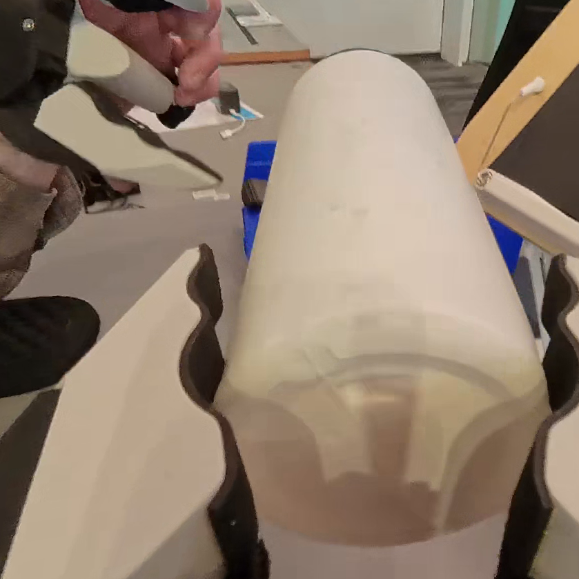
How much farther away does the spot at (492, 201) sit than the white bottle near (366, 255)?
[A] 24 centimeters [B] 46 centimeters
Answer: A
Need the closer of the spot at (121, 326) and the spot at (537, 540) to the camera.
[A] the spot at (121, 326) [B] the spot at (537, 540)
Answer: B
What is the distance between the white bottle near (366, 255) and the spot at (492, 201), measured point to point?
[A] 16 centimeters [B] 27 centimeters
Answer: B
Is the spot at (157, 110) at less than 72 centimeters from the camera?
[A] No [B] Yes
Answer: B
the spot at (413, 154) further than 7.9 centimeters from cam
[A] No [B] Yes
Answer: B
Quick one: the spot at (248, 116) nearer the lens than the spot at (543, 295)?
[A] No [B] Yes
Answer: A
